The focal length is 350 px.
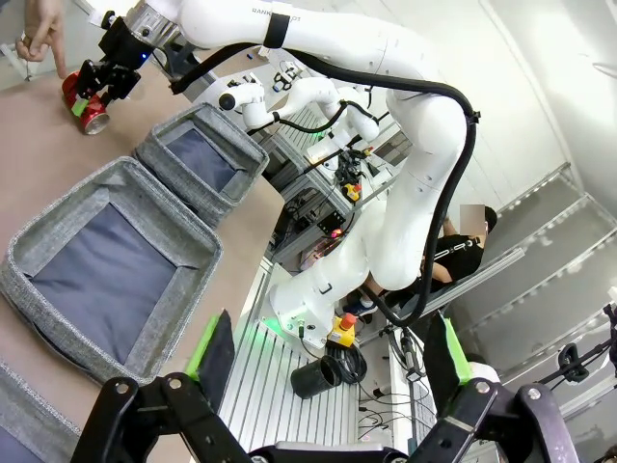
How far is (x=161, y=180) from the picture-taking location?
602 mm

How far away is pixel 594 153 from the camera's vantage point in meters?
2.568

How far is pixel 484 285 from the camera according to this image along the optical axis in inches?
124.77

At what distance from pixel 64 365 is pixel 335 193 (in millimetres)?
1660

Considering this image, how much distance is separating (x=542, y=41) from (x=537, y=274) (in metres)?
2.084

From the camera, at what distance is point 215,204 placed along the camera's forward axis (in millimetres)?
619

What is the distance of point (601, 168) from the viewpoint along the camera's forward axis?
2591mm

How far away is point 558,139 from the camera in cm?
312.3

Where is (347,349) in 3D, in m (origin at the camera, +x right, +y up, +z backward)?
(0.105, -0.344, -1.028)

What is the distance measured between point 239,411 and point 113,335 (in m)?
0.358

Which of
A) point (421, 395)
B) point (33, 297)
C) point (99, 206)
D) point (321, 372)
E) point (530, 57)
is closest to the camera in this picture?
point (33, 297)

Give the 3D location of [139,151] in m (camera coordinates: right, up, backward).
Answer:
(-0.321, 0.157, -0.581)

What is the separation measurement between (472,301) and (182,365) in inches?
127.74

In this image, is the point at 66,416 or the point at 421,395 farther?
the point at 421,395

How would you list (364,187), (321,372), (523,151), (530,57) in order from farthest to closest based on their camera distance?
(523,151)
(530,57)
(364,187)
(321,372)

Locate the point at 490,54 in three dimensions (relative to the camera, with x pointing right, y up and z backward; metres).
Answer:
(1.718, 1.765, -2.774)

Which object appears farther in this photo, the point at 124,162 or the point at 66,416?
the point at 124,162

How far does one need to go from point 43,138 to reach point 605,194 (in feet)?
13.044

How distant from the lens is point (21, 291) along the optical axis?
10.46 inches

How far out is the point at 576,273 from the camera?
244.1cm

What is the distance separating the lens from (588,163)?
2.807 m

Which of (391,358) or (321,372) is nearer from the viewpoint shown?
(321,372)

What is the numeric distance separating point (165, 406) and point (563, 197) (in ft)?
13.315
